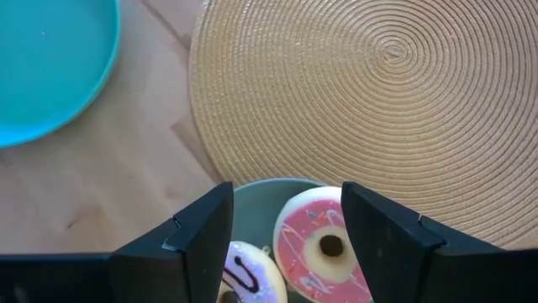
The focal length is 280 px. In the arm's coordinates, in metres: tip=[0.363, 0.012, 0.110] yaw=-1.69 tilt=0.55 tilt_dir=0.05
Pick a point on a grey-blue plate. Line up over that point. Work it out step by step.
Grey-blue plate: at (261, 198)
Where the gripper would land: (296, 200)
Gap right in the image ≈ -0.026 m
Gap up in the image ≈ 0.001 m
Image right, in the arm's axes = (cos(yaw), sin(yaw)) = (cos(-1.69), sin(-1.69)) = (-0.119, -0.993)
Image up, in the arm's axes = (-sin(yaw), cos(yaw)) = (0.993, -0.119)
Move = gap right × image right + gap up × image up = -0.026 × (-0.119, -0.993) + 0.001 × (0.993, -0.119) = (0.004, 0.026) m
Target = tip + move = (0.363, 0.012) + (0.004, 0.026) = (0.367, 0.038) m
Length of the move = √(0.004² + 0.026²) = 0.026 m
Lined up before moving (within 0.02 m)? 0.026 ≥ 0.02, so no
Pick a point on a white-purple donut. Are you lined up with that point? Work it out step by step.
White-purple donut: at (245, 278)
Where the gripper would land: (296, 200)
Gap right in the image ≈ -0.033 m
Gap up in the image ≈ -0.051 m
Image right, in the arm's axes = (cos(yaw), sin(yaw)) = (cos(-1.69), sin(-1.69)) = (-0.119, -0.993)
Image up, in the arm's axes = (-sin(yaw), cos(yaw)) = (0.993, -0.119)
Move = gap right × image right + gap up × image up = -0.033 × (-0.119, -0.993) + (-0.051) × (0.993, -0.119) = (-0.047, 0.039) m
Target = tip + move = (0.363, 0.012) + (-0.047, 0.039) = (0.316, 0.051) m
Length of the move = √((-0.047)² + 0.039²) = 0.061 m
Lined up (within 0.02 m)? 0.061 ≥ 0.02, so no
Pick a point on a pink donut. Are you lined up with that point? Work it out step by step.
Pink donut: at (324, 245)
Where the gripper would land: (296, 200)
Gap right in the image ≈ 0.019 m
Gap up in the image ≈ -0.031 m
Image right, in the arm's axes = (cos(yaw), sin(yaw)) = (cos(-1.69), sin(-1.69)) = (-0.119, -0.993)
Image up, in the arm's axes = (-sin(yaw), cos(yaw)) = (0.993, -0.119)
Move = gap right × image right + gap up × image up = 0.019 × (-0.119, -0.993) + (-0.031) × (0.993, -0.119) = (-0.033, -0.015) m
Target = tip + move = (0.363, 0.012) + (-0.033, -0.015) = (0.330, -0.003) m
Length of the move = √((-0.033)² + (-0.015)²) = 0.036 m
Lined up (within 0.02 m)? 0.036 ≥ 0.02, so no
